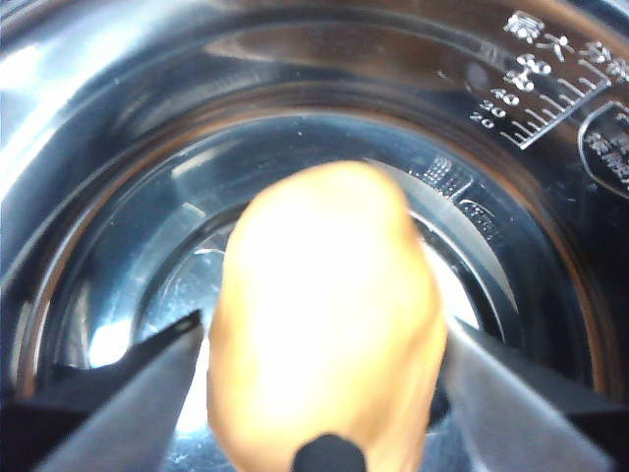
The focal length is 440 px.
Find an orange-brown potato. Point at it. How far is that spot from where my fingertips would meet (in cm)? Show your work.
Where the fingertips would meet: at (321, 320), depth ~ 13.4 cm
Orange-brown potato: at (320, 286), depth ~ 9.2 cm
Forward = object depth - fingertip depth = 9.2 - 13.4 = -4.2 cm
Right of the fingertips ~ 0.0 cm
Down from the fingertips ~ -1.5 cm
Total distance = sqrt(forward**2 + right**2 + down**2) = sqrt((-4.2)**2 + 0.0**2 + (-1.5)**2) = 4.5 cm
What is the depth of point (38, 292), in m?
0.132
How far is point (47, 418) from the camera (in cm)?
6.4
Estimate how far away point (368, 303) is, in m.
0.092
